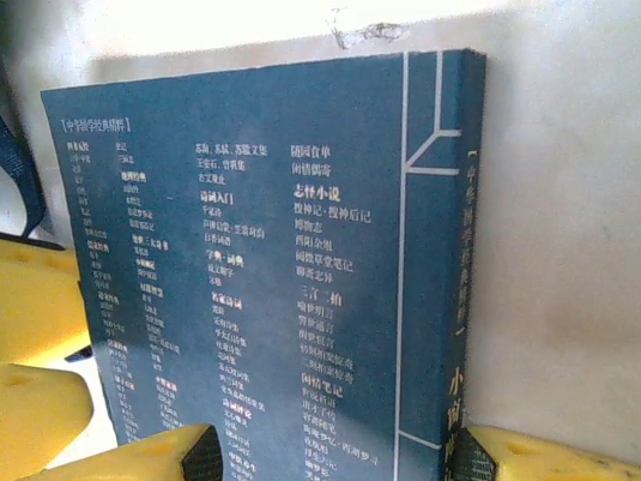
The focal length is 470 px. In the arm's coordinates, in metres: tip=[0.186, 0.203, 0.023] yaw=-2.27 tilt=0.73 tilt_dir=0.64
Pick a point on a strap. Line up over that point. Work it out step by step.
Strap: pixel (0, 143)
Spot straight below the gripper: (354, 437)
Error right in the picture ~ -0.190 m
Error up in the picture ~ 0.055 m
Picture right, in the arm's axes = (cos(yaw), sin(yaw)) = (cos(-2.27), sin(-2.27)) = (-0.644, -0.765)
Picture up, in the arm's axes = (-sin(yaw), cos(yaw)) = (0.765, -0.644)
Move = error right * picture right + error up * picture up = -0.190 * (-0.644, -0.765) + 0.055 * (0.765, -0.644) = (0.164, 0.110) m
New position = tip + move = (0.186, 0.203) + (0.164, 0.110) = (0.350, 0.313) m
Distance to move = sqrt(0.164**2 + 0.110**2) = 0.197 m
Lined up before moving (within 0.02 m)? 0.197 >= 0.02, so no
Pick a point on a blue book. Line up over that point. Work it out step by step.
Blue book: pixel (272, 218)
Spot straight below the gripper: (354, 437)
Error right in the picture ~ -0.020 m
Error up in the picture ~ 0.044 m
Picture right, in the arm's axes = (cos(yaw), sin(yaw)) = (cos(-2.27), sin(-2.27)) = (-0.644, -0.765)
Picture up, in the arm's axes = (-sin(yaw), cos(yaw)) = (0.765, -0.644)
Move = error right * picture right + error up * picture up = -0.020 * (-0.644, -0.765) + 0.044 * (0.765, -0.644) = (0.047, -0.013) m
New position = tip + move = (0.186, 0.203) + (0.047, -0.013) = (0.233, 0.190) m
Distance to move = sqrt(0.047**2 + (-0.013)**2) = 0.049 m
Lined up before moving (within 0.02 m)? 0.049 >= 0.02, so no
